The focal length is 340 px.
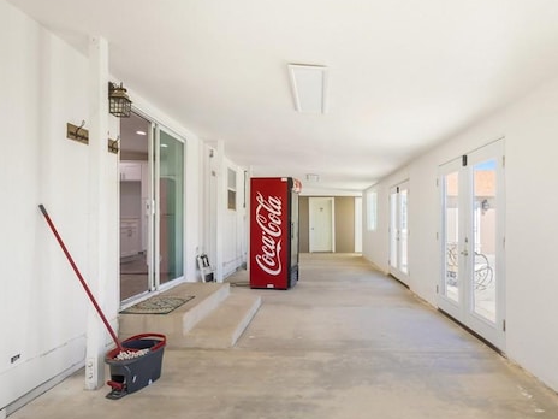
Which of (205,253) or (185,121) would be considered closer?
(185,121)

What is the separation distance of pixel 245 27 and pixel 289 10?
331 mm

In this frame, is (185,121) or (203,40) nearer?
(203,40)

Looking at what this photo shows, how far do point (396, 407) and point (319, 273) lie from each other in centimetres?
590

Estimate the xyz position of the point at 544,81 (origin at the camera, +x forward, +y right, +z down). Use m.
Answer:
(2.46, 2.04, -0.98)

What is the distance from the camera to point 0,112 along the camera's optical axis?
2168mm

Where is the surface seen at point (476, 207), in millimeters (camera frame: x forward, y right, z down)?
(3655, 2240, -19)

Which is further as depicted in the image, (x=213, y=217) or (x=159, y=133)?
(x=213, y=217)

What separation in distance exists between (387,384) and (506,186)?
2.06m

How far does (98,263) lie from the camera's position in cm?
248

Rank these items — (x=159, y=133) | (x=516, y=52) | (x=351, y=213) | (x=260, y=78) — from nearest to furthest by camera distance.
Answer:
(x=516, y=52) → (x=260, y=78) → (x=159, y=133) → (x=351, y=213)

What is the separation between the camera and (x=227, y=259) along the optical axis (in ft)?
24.3

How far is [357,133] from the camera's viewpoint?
14.5 feet

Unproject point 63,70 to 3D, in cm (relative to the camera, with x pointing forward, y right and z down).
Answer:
(265, -152, -98)

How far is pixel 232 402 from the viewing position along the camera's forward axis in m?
2.28

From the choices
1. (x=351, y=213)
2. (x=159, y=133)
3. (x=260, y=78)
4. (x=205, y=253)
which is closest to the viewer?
(x=260, y=78)

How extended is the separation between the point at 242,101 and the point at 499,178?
2623 millimetres

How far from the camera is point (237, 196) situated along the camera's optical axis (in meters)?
8.35

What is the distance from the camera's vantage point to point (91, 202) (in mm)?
2496

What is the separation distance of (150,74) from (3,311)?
1975 millimetres

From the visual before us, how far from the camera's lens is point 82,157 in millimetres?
2827

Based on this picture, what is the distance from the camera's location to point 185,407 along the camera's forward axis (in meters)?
2.24

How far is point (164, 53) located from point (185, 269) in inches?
124
